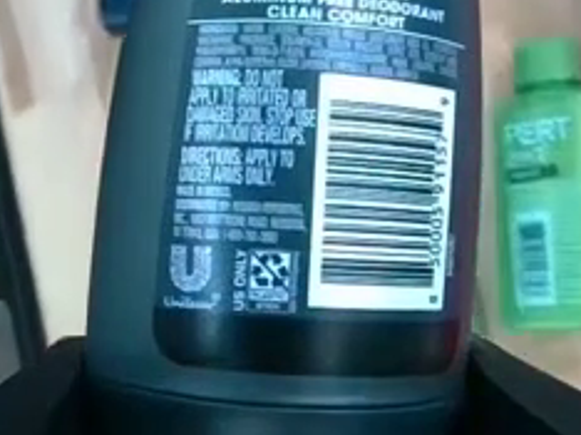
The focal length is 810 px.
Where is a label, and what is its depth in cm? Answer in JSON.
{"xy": [309, 232], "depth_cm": 7.9}
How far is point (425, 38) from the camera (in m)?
0.082
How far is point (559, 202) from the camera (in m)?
0.262
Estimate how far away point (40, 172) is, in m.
0.407
